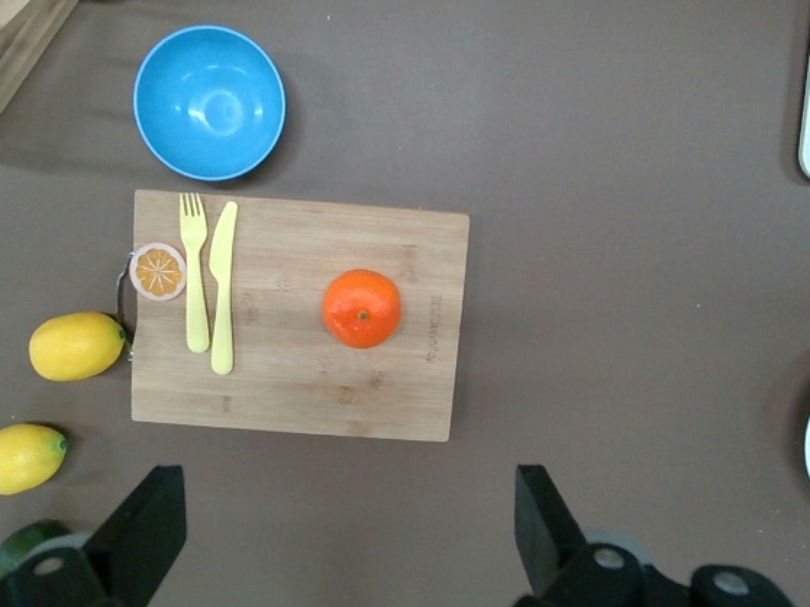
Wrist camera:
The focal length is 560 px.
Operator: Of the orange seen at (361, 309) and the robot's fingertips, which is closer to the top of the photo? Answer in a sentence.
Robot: The orange seen at (361, 309) is nearer the top of the photo than the robot's fingertips.
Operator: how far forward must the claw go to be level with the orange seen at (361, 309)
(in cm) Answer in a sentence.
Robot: The along-axis distance from the fingertips to the orange seen at (361, 309) works out to 34.3 cm.
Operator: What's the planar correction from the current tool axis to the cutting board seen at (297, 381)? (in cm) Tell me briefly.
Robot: It's 8.1 cm to the left and 9.2 cm down.
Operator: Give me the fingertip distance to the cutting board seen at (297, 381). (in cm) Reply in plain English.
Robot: Distance from the fingertips to the cutting board seen at (297, 381): 42.0 cm.
